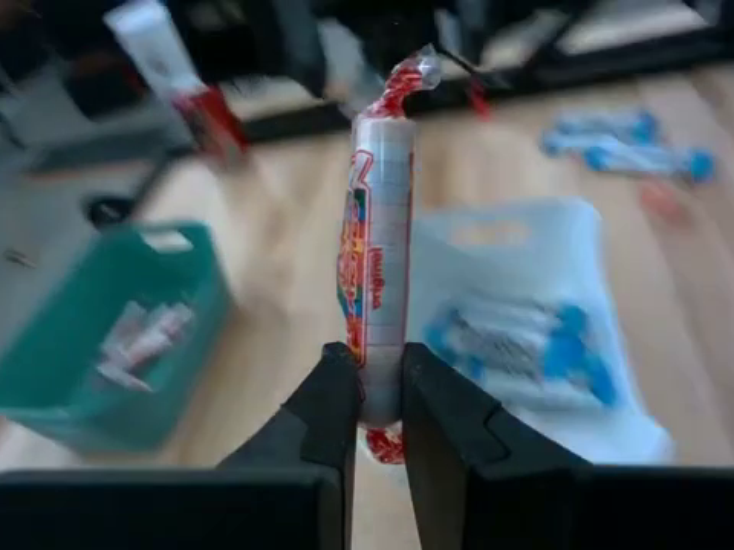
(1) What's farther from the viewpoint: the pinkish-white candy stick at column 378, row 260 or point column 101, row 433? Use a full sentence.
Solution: Between the pinkish-white candy stick at column 378, row 260 and point column 101, row 433, the object deeper in the scene is point column 101, row 433.
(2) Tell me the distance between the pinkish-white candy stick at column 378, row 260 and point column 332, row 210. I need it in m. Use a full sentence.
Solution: In the real scene, the pinkish-white candy stick at column 378, row 260 and point column 332, row 210 are separated by 0.450 m, point to point.
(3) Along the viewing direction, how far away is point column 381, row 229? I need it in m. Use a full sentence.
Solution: Point column 381, row 229 appears at a camera distance of 0.102 m.
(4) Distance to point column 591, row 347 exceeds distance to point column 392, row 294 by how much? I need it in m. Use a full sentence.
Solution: Point column 591, row 347 is more remote from the camera than point column 392, row 294 by 0.229 m.
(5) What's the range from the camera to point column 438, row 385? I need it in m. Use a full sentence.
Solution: The range from the camera to point column 438, row 385 is 0.085 m.
